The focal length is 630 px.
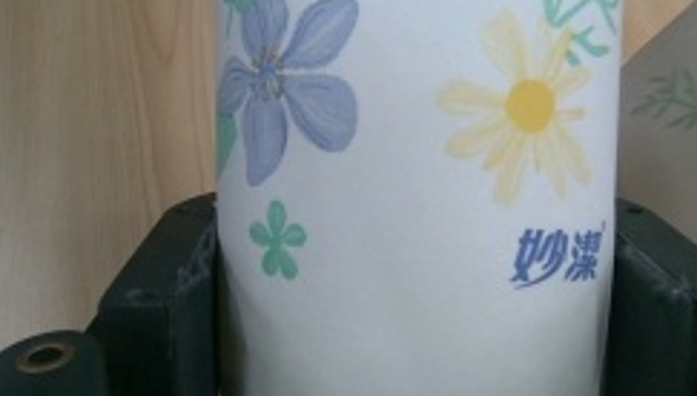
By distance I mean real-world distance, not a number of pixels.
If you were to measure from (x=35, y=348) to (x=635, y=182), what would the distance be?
0.140m

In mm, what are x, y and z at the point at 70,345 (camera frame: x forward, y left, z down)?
(68, 31, 16)

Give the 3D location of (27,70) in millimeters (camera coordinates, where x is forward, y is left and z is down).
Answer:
(273, 141, -56)

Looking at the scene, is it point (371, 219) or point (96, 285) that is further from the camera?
point (96, 285)

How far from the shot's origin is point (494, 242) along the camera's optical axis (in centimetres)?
7.2

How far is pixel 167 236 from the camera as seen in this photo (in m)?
0.086

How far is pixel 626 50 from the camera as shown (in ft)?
1.051

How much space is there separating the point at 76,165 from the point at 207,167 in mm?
54

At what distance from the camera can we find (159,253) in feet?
0.264

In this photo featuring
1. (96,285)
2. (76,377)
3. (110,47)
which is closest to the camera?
(76,377)

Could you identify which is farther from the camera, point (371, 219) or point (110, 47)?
point (110, 47)

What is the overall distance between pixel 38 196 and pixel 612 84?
0.760 ft

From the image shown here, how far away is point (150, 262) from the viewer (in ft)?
0.256

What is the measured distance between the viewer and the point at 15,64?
0.273 metres

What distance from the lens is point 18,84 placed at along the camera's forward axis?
10.60 inches

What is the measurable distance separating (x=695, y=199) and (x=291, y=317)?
0.113 metres

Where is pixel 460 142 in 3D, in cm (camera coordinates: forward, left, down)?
(7.0, -1.2, -0.6)

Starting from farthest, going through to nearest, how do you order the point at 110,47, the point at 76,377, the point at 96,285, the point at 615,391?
the point at 110,47
the point at 96,285
the point at 615,391
the point at 76,377

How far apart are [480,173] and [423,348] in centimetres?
2.1

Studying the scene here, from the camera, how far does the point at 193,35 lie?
0.956 ft

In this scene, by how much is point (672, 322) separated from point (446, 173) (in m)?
0.032

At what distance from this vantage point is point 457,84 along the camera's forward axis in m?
0.069

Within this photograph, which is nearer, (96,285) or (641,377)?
(641,377)
